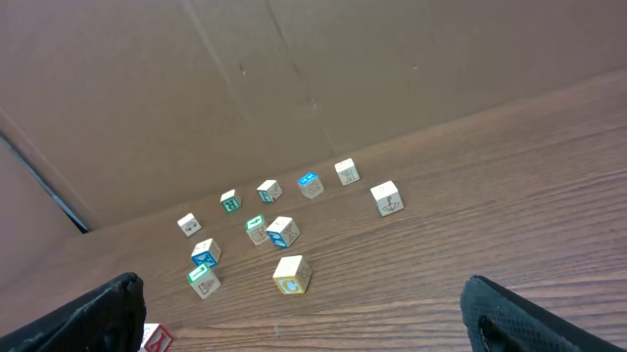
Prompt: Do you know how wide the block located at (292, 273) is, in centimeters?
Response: 4.4 cm or so.

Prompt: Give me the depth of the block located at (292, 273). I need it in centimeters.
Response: The camera is 35.0 cm from the block located at (292, 273).

